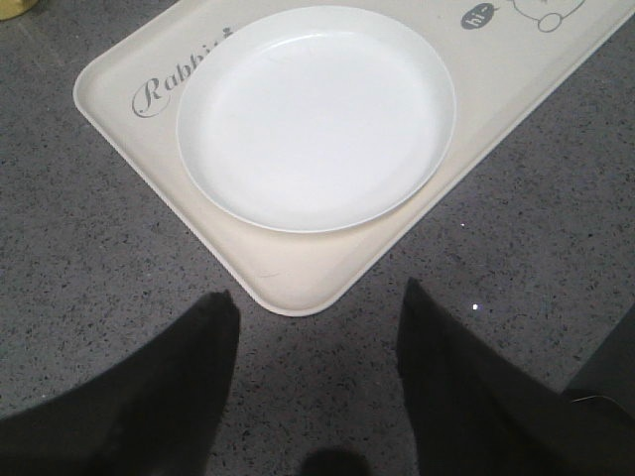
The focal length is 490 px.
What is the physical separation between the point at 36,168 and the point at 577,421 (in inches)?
14.80

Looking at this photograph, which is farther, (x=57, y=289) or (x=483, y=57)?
(x=483, y=57)

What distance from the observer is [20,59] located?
0.41 m

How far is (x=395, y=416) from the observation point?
252mm

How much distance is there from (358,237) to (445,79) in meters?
0.12

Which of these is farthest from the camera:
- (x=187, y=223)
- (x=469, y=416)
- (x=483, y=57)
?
(x=483, y=57)

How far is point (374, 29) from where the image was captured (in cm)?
35.7

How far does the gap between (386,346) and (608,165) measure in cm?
17.9

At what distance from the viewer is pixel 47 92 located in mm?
385

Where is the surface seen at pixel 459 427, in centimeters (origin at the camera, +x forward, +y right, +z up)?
(8.5, 2.5, -3.7)

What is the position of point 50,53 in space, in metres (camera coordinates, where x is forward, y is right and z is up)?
(0.405, -0.221, 0.135)

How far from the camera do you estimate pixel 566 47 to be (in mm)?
347

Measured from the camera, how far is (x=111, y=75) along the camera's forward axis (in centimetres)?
38.3

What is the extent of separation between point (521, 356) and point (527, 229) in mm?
75

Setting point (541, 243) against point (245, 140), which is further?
point (245, 140)

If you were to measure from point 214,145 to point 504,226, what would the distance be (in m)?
0.20

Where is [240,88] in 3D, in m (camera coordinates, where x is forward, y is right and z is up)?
(0.358, -0.057, 0.094)

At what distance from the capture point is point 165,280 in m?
0.30

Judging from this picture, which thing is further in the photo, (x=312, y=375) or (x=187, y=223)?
(x=187, y=223)

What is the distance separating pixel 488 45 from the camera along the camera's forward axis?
356 millimetres

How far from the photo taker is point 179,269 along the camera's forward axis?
30.3cm

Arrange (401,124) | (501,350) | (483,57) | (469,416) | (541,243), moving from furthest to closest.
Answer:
(483,57) > (401,124) > (541,243) > (501,350) > (469,416)

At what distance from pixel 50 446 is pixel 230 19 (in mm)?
390
